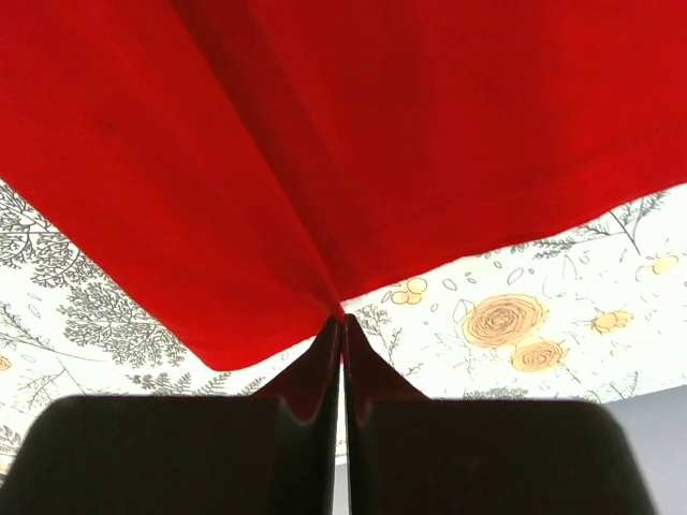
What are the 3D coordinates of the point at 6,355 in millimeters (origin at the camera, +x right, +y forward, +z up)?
(-162, 200, -45)

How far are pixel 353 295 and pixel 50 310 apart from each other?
0.131 m

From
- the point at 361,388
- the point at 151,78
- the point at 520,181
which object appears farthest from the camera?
the point at 520,181

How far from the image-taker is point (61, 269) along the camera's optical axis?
0.165 metres

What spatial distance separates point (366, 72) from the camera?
0.121m

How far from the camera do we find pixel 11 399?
8.89 inches

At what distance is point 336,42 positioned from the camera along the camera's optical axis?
11.5 cm

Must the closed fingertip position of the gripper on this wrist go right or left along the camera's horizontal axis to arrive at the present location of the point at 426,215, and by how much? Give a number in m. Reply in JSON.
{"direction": "right", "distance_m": 0.032}

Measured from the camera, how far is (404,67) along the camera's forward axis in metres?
0.120

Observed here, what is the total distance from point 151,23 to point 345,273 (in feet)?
0.341

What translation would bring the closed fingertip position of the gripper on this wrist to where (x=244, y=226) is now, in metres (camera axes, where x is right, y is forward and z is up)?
(-0.035, 0.003, 0.032)

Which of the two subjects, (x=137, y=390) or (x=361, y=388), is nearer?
(x=361, y=388)

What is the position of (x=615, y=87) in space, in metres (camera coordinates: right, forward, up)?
(0.083, 0.127, 0.053)

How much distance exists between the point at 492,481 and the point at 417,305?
0.161 metres

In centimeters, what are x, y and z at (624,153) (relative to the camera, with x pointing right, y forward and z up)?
(9.5, 14.2, 3.7)

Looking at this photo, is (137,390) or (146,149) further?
(137,390)

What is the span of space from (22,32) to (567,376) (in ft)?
0.904

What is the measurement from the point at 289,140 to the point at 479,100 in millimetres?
60

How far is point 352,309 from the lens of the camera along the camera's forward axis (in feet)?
0.619

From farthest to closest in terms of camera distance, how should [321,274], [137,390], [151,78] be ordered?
1. [137,390]
2. [321,274]
3. [151,78]

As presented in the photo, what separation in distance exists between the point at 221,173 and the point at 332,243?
0.047m

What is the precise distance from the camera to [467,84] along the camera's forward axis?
124 millimetres

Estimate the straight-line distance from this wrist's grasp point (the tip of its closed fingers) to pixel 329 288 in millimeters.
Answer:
25

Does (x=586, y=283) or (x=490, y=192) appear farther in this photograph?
(x=586, y=283)

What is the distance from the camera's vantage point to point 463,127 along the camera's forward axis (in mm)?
133

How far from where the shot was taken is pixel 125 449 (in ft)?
0.102

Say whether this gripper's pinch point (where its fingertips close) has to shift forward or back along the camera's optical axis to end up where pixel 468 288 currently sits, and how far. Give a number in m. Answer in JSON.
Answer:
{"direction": "forward", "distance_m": 0.034}
